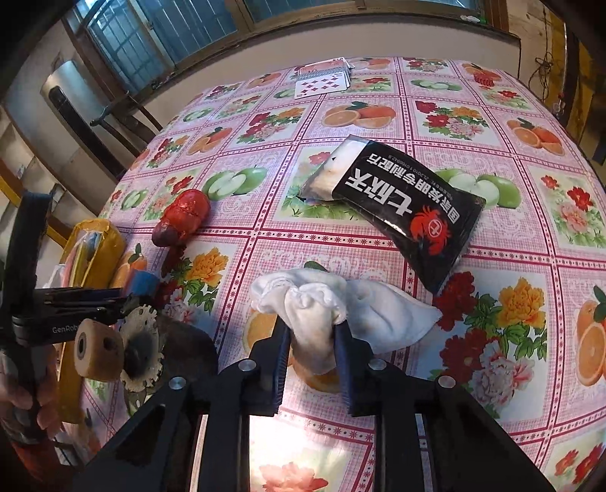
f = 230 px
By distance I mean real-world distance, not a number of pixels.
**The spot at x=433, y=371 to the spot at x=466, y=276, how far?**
6 centimeters

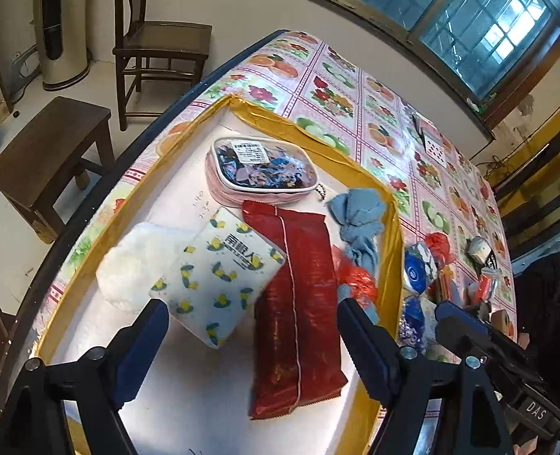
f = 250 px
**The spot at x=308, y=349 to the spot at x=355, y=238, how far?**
13 centimeters

